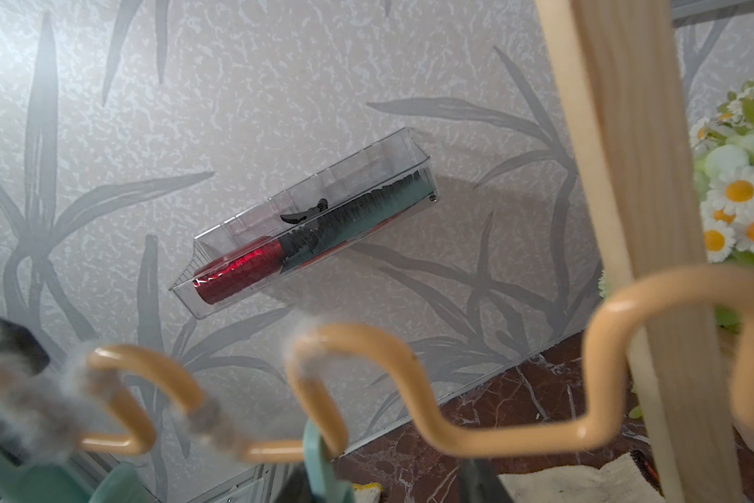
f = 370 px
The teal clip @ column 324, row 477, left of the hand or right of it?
To grasp the teal clip @ column 324, row 477, the jaws have to slide left.
